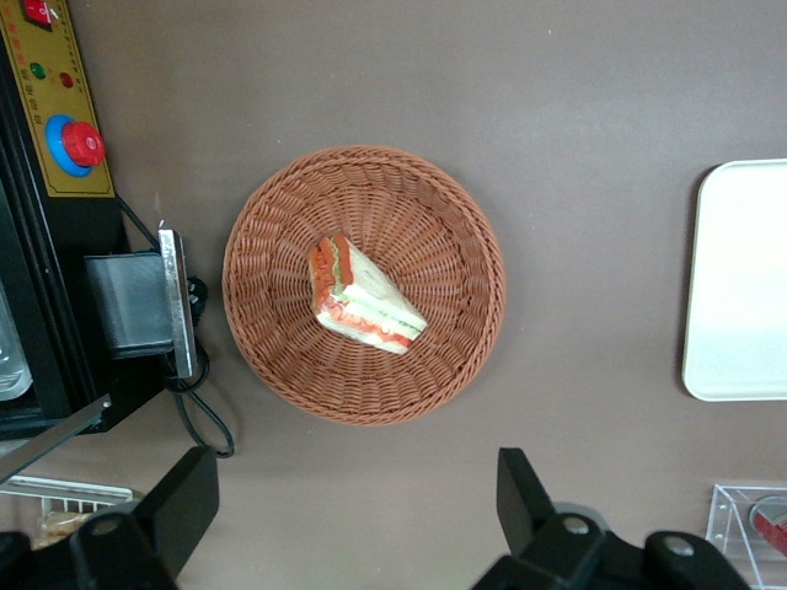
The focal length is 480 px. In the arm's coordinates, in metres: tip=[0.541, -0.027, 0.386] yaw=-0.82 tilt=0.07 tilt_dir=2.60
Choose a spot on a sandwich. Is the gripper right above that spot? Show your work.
Sandwich: pixel (364, 296)
Where the gripper would land: (405, 287)
Gap right in the image ≈ -0.032 m
Gap up in the image ≈ 0.008 m
Image right, in the arm's axes = (cos(yaw), sin(yaw)) = (cos(-0.82), sin(-0.82)) = (0.682, -0.731)
Image up, in the arm's axes = (-sin(yaw), cos(yaw)) = (0.731, 0.682)
Move = gap right × image right + gap up × image up = -0.032 × (0.682, -0.731) + 0.008 × (0.731, 0.682) = (-0.016, 0.029) m
Target = tip + move = (0.541, -0.027) + (-0.016, 0.029) = (0.525, 0.002) m
Length of the move = √((-0.016)² + 0.029²) = 0.033 m
Lined up (within 0.02 m)? 0.033 ≥ 0.02, so no
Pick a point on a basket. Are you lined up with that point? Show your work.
Basket: pixel (466, 221)
Where the gripper would land: (405, 287)
Gap right in the image ≈ 0.063 m
Gap up in the image ≈ 0.072 m
Image right, in the arm's axes = (cos(yaw), sin(yaw)) = (cos(-0.82), sin(-0.82)) = (0.682, -0.731)
Image up, in the arm's axes = (-sin(yaw), cos(yaw)) = (0.731, 0.682)
Move = gap right × image right + gap up × image up = 0.063 × (0.682, -0.731) + 0.072 × (0.731, 0.682) = (0.096, 0.003) m
Target = tip + move = (0.541, -0.027) + (0.096, 0.003) = (0.637, -0.024) m
Length of the move = √(0.096² + 0.003²) = 0.096 m
Lined up (within 0.02 m)? 0.096 ≥ 0.02, so no
